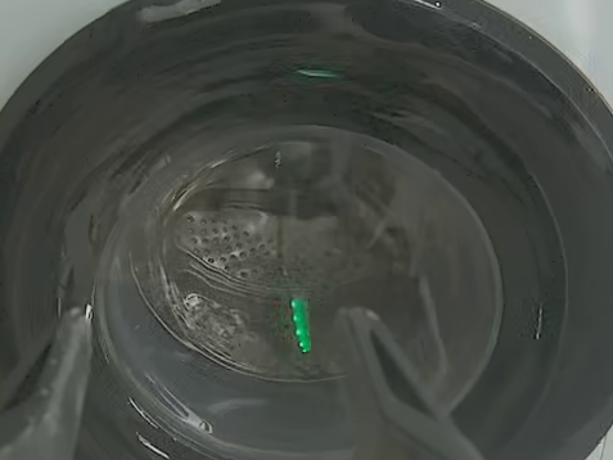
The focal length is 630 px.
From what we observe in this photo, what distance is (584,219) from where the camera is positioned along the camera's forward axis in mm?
428

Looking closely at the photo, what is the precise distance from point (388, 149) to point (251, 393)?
0.896 feet

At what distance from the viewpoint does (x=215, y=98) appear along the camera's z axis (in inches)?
16.18

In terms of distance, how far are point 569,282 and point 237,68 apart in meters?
0.263

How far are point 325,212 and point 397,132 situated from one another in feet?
0.312

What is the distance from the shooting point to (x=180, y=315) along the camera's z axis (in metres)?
0.552

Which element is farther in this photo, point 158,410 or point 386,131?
point 158,410

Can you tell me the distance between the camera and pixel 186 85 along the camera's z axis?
401 mm

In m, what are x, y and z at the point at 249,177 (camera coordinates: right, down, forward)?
(-0.043, -0.039, 0.475)

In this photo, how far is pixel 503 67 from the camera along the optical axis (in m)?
0.393

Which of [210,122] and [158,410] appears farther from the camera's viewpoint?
[158,410]

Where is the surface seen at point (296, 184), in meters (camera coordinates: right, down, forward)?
(-0.009, -0.034, 0.482)

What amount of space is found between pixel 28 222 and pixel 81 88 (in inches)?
4.33

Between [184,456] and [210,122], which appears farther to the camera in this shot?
[184,456]

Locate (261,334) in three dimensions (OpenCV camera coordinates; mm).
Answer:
(-41, 95, 569)

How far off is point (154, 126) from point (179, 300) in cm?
18.2

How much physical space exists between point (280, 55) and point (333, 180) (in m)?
0.113

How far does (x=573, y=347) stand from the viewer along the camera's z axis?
0.464 meters

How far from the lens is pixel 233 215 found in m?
0.500

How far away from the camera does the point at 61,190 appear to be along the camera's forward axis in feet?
1.408

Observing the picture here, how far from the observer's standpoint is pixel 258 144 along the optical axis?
449 millimetres
